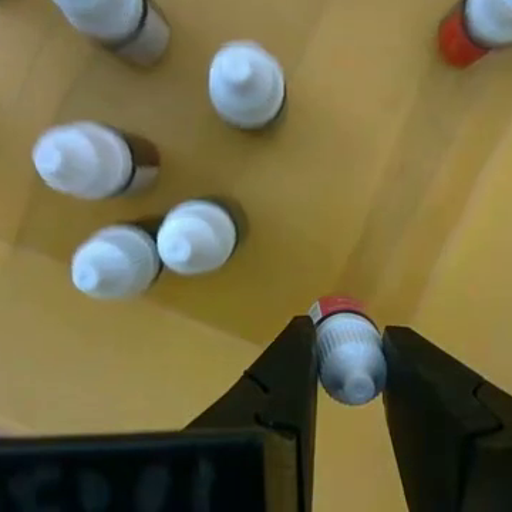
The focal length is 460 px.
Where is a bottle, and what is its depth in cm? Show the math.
Position in the image: (96, 162)
Edges: (96, 123), (96, 198)
Size in the image = 198 - 123 = 75 px
True size: about 1.8 cm
Depth = focal length * true size / size in the image = 460 * 1.8 / 75 = 11.0 cm
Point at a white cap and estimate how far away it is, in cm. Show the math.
Position in the image: (246, 90)
Edges: (247, 41), (247, 127)
Size in the image = 127 - 41 = 86 px
True size: about 2.0 cm
Depth = focal length * true size / size in the image = 460 * 2.0 / 86 = 10.7 cm
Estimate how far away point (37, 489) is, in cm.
3.6
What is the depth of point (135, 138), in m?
0.135
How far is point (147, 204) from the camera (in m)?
0.146
